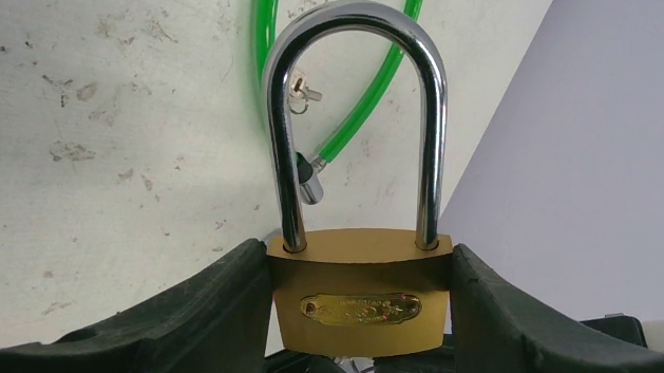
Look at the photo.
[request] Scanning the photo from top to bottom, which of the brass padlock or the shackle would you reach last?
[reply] The brass padlock.
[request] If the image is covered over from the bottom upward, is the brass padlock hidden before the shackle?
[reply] Yes.
